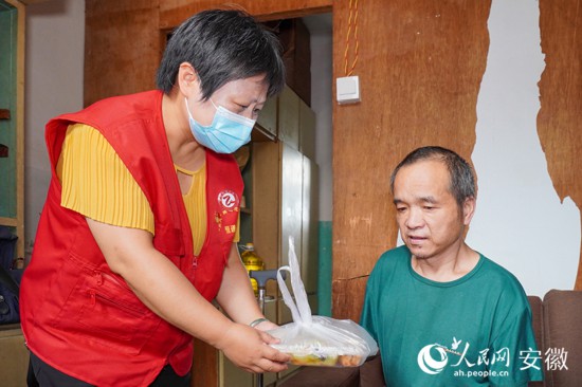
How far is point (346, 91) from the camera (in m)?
2.420
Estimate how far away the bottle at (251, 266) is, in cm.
338.3
